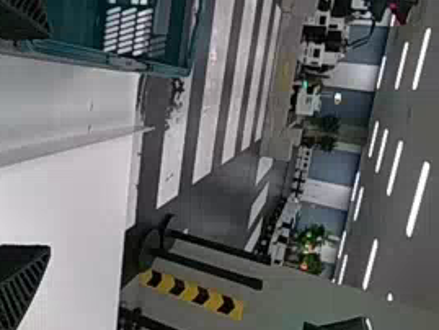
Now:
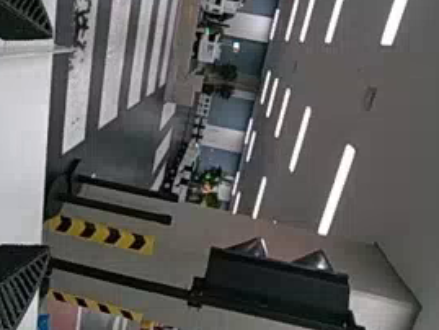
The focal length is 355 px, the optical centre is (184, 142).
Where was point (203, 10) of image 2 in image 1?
[300, 63]
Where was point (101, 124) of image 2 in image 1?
[195, 180]
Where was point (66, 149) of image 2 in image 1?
[160, 203]
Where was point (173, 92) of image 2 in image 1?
[270, 146]
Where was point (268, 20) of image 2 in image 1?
[374, 68]
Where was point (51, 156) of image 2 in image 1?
[146, 210]
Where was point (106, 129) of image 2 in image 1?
[200, 185]
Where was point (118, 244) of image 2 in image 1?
[206, 305]
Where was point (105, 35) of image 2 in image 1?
[200, 94]
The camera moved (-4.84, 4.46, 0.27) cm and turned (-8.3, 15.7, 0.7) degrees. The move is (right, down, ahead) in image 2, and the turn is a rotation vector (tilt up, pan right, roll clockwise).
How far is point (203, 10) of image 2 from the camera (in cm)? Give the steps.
Same point in image 1: (300, 63)
Lens distortion: small
With the camera's turn undone = (300, 63) rotated by (8.3, -15.7, -0.7) degrees = (200, 11)
Shift in x = 200 − 203 = -3 px, too small to triangulate
Depth ≈ 905.3 cm
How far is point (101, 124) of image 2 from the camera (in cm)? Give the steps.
Same point in image 1: (195, 180)
Lens distortion: small
With the camera's turn undone = (195, 180) rotated by (8.3, -15.7, -0.7) degrees = (96, 129)
Shift in x = 96 − 101 = -5 px, too small to triangulate
Depth ≈ 340.8 cm
